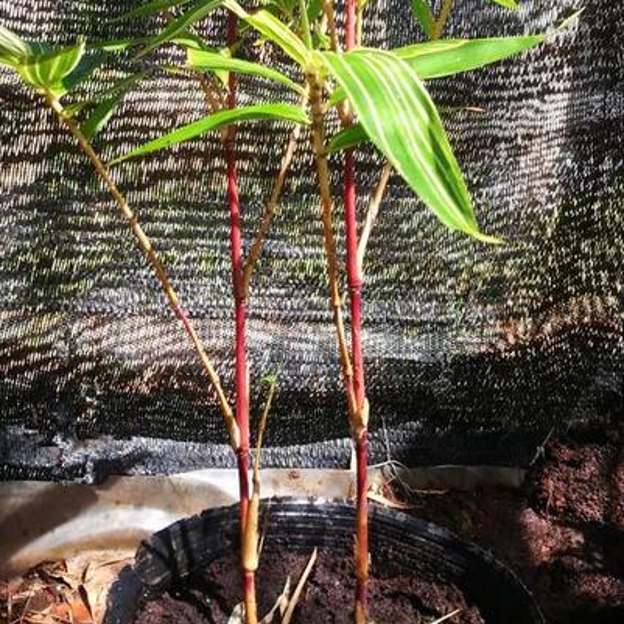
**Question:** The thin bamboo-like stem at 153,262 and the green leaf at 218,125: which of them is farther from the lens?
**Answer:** The thin bamboo-like stem.

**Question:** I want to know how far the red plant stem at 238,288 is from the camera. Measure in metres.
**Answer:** 1.011 metres.

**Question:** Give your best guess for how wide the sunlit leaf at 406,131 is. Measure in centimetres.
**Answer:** 3.8 centimetres.

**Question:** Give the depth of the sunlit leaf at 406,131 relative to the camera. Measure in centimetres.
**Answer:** 76.4 centimetres.

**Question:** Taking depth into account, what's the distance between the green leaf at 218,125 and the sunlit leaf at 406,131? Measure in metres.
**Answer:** 0.153 metres.

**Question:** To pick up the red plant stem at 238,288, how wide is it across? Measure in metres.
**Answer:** 0.007 metres.

